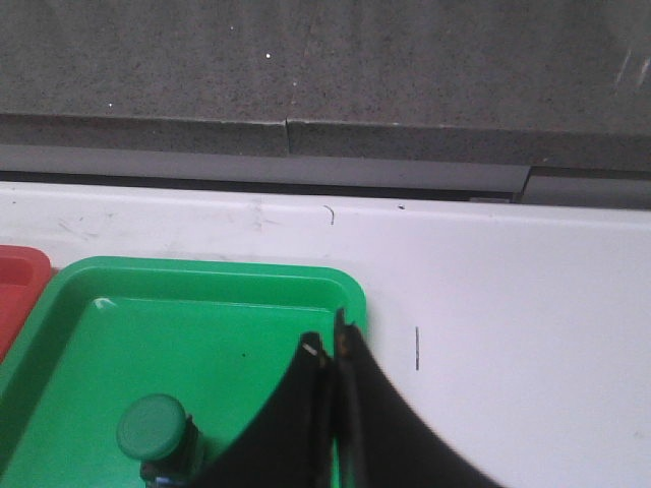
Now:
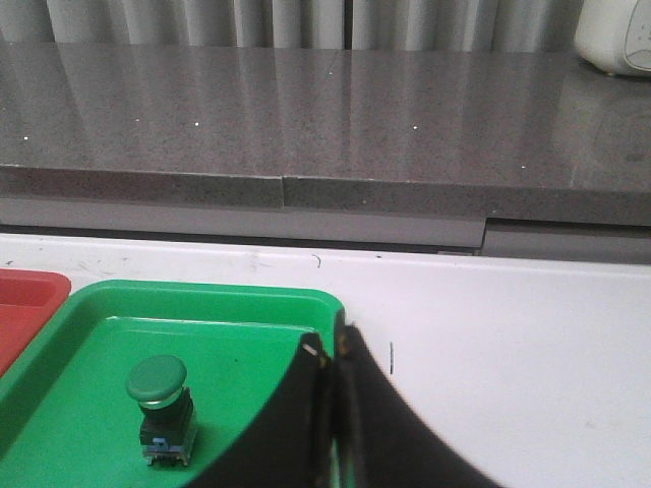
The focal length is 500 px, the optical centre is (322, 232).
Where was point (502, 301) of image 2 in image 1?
[545, 268]
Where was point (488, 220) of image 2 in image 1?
[535, 167]
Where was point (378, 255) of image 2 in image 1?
[401, 205]
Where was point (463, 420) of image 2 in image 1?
[499, 431]
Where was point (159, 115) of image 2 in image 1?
[130, 20]
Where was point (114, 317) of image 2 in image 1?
[103, 299]
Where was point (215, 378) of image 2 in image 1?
[221, 380]
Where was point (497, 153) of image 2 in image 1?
[551, 74]
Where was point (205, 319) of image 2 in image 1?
[207, 300]
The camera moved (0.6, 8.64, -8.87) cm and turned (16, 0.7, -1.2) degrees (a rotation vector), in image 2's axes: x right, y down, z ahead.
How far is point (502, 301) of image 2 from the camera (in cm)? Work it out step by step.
Match in image 1: (545, 268)
Lens distortion: small
With the camera's turn undone = (545, 268) rotated by (-16, -0.7, 1.2) degrees = (549, 420)
Disparity in y = 420 − 301 = 119 px
Pixels from centre = 420 − 232 = 188 px
Depth = (focal length × move down − pixels from centre × move ahead) / disparity = (500 × 8.64 − 188 × (-8.87)) / 119 = (4320 − (-1667.56)) / 119 = 5987.56 / 119 = 50.3 cm
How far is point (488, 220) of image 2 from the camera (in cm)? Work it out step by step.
Match in image 1: (535, 167)
Lens distortion: small
With the camera's turn undone = (535, 167) rotated by (-16, -0.7, 1.2) degrees = (528, 312)
Disparity in y = 312 − 220 = 92 px
Pixels from centre = 312 − 232 = 80 px
Depth = (focal length × move down − pixels from centre × move ahead) / disparity = (500 × 8.64 − 80 × (-8.87)) / 92 = (4320 − (-709.6)) / 92 = 5029.6 / 92 = 54.7 cm
